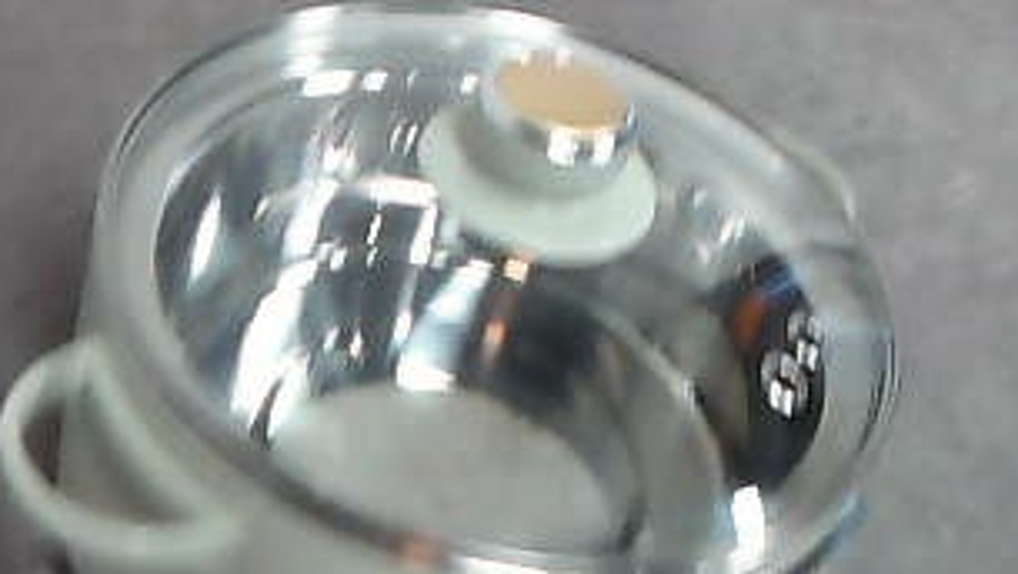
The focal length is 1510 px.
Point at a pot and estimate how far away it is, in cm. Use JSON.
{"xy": [465, 392], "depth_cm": 58.1}
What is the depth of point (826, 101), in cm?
83.5
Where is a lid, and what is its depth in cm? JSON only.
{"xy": [682, 375], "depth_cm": 54.8}
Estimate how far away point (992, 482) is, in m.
0.643
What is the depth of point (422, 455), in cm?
55.3
